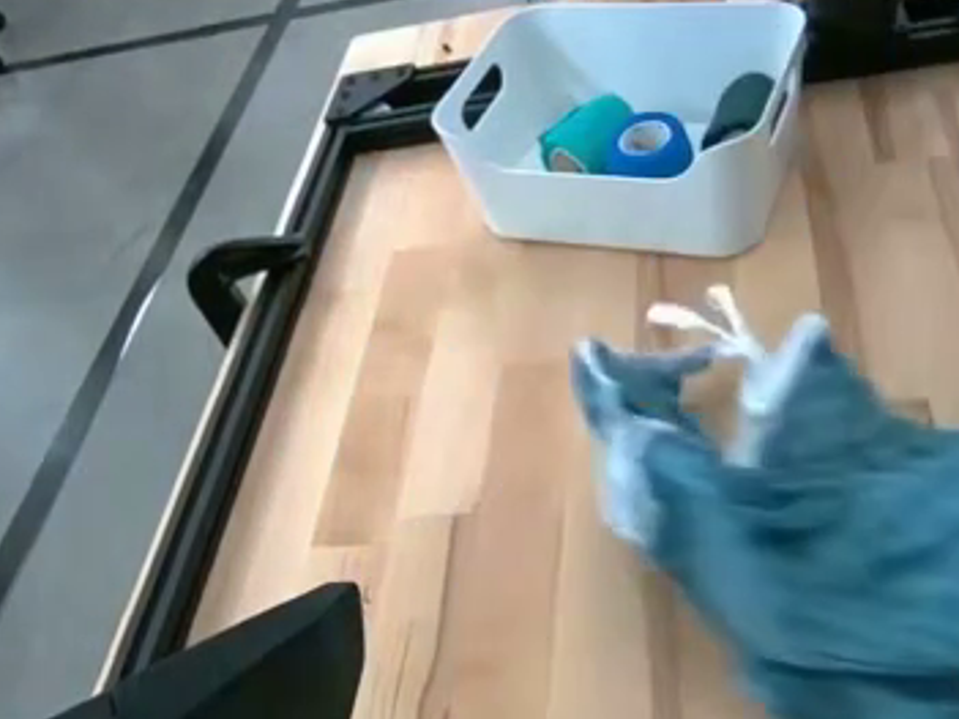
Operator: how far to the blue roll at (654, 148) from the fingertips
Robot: 16.8 inches
